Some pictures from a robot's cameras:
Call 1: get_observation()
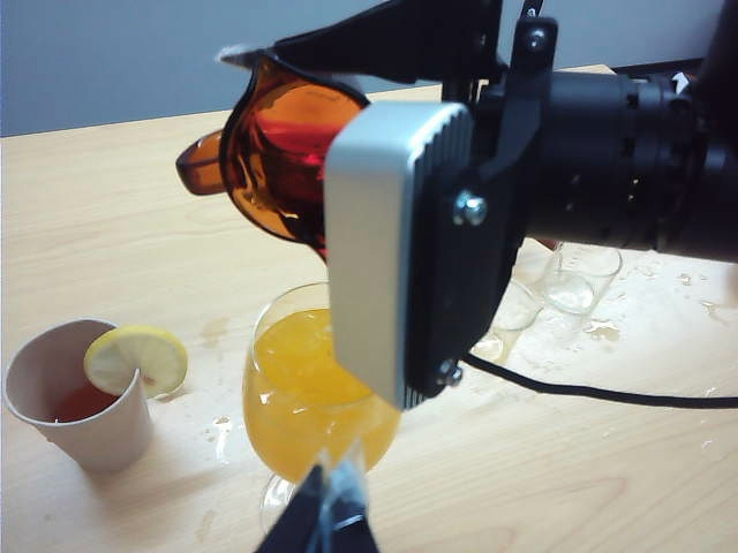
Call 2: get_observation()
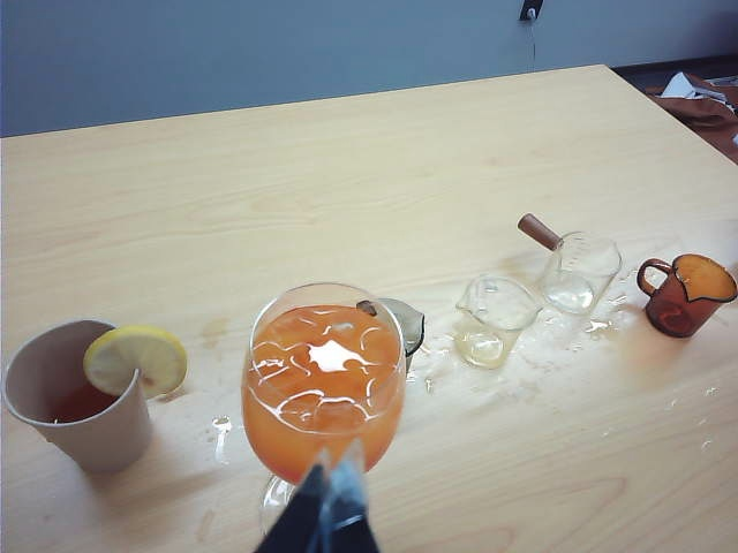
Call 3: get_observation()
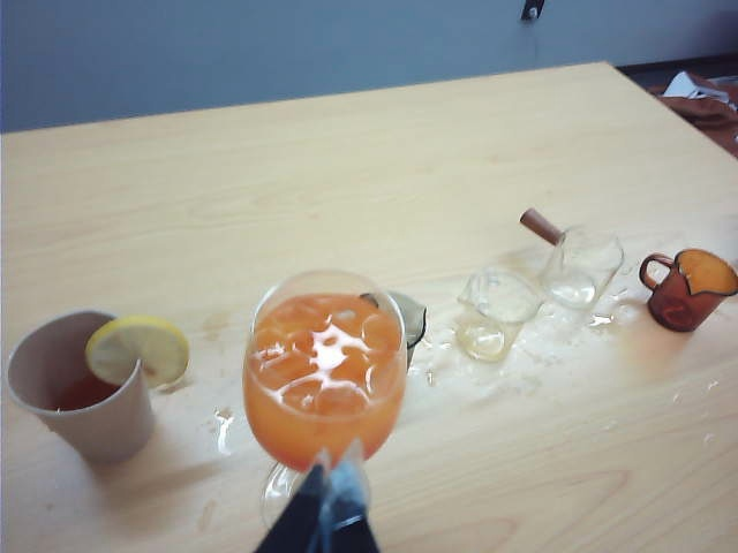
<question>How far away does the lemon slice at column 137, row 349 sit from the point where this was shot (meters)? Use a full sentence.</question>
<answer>The lemon slice at column 137, row 349 sits 0.320 m from the camera.</answer>
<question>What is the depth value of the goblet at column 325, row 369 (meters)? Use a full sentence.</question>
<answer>The camera sees the goblet at column 325, row 369 at a depth of 0.228 m.</answer>
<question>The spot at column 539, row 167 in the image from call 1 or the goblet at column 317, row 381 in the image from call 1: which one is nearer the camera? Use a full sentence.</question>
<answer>The nearer to the camera, of the spot at column 539, row 167 in the image from call 1 and the goblet at column 317, row 381 in the image from call 1, is the spot at column 539, row 167 in the image from call 1.</answer>
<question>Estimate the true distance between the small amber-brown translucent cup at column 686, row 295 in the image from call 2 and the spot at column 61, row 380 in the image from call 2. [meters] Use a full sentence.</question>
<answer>The distance separating the small amber-brown translucent cup at column 686, row 295 in the image from call 2 and the spot at column 61, row 380 in the image from call 2 is roughly 0.507 m.</answer>
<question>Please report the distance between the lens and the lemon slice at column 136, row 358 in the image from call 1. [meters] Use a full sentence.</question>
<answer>The distance from the camera to the lemon slice at column 136, row 358 in the image from call 1 is 0.318 m.</answer>
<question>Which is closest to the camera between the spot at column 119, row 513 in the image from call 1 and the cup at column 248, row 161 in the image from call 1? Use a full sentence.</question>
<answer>Of the spot at column 119, row 513 in the image from call 1 and the cup at column 248, row 161 in the image from call 1, the one in front from the camera's view is the cup at column 248, row 161 in the image from call 1.</answer>
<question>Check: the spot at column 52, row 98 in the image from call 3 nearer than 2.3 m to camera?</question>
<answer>Yep</answer>
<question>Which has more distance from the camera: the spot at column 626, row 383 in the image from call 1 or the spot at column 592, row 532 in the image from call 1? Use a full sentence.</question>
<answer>Depth comparison of the spot at column 592, row 532 in the image from call 1 and the spot at column 626, row 383 in the image from call 1: the farther is the spot at column 626, row 383 in the image from call 1.</answer>
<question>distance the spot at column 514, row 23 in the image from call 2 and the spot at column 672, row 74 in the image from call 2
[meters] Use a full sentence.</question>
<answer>The Euclidean distance from the spot at column 514, row 23 in the image from call 2 to the spot at column 672, row 74 in the image from call 2 measures 1.185 m.</answer>
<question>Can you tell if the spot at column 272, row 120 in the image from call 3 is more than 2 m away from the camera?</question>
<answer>Nope</answer>
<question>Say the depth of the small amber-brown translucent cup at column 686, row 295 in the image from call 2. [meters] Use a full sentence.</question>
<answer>From the look of it, the small amber-brown translucent cup at column 686, row 295 in the image from call 2 is 0.473 m from the camera.</answer>
